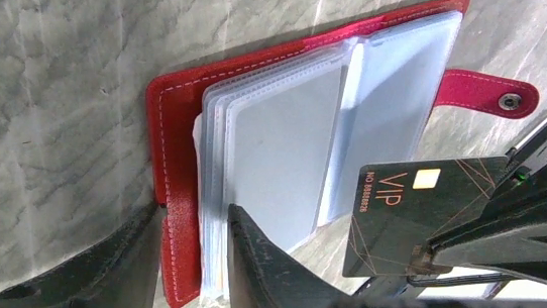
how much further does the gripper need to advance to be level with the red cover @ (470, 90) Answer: 3.6 inches
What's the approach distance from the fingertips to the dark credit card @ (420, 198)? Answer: 0.8 inches
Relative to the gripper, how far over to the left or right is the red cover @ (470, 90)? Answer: right by 5.5 inches
